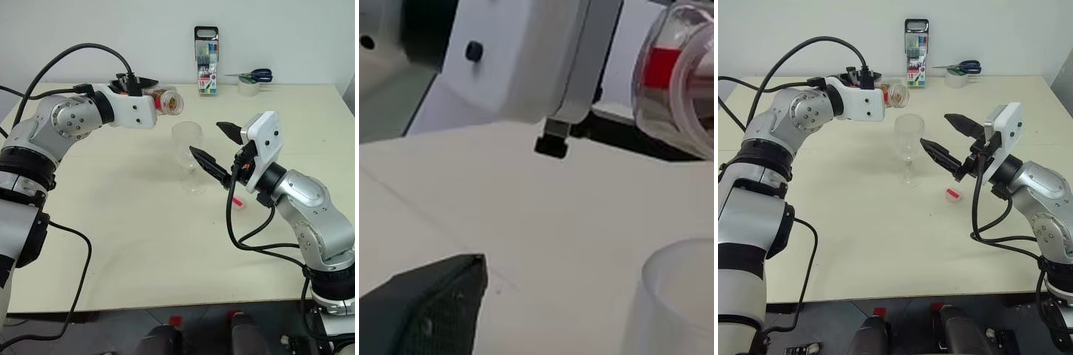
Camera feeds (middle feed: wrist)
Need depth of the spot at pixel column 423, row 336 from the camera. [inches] Around 3.0 in.
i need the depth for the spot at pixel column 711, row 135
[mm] Around 195 mm.
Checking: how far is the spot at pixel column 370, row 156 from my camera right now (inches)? Around 30.4 in.
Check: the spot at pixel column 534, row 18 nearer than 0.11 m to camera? Nope.
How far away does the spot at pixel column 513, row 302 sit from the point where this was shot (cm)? Around 48.3 cm.
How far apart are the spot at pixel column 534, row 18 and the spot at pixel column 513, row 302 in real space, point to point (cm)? Around 32.3 cm.
